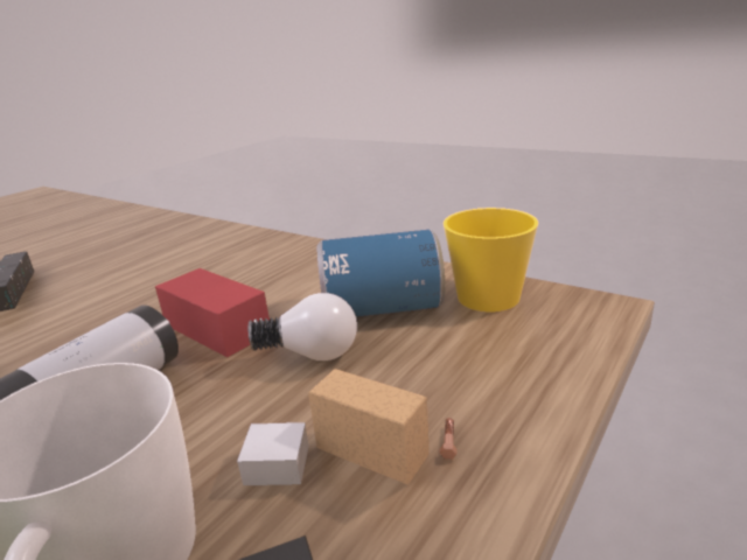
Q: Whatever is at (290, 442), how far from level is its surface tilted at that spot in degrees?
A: 0
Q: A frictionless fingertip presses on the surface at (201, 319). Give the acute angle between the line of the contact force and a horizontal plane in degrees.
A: 0
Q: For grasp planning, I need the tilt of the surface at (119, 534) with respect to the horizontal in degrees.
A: 86
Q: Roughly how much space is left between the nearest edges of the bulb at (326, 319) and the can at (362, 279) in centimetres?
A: 0.7
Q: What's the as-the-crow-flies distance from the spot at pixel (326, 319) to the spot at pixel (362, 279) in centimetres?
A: 6.5
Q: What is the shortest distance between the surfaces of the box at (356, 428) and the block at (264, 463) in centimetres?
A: 0.6
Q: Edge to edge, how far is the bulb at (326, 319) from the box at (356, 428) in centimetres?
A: 6.1
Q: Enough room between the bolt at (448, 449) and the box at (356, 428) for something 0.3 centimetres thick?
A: yes
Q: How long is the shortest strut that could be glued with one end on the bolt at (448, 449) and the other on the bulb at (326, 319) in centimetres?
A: 10.5
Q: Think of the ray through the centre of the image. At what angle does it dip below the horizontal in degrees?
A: 25
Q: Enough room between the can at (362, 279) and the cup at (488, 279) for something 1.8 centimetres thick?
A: no
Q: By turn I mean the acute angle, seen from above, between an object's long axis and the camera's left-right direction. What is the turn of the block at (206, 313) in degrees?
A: 40
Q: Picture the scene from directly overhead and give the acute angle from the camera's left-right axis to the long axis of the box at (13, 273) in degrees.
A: 69
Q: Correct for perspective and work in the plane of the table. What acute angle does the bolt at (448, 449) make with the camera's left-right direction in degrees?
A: 81
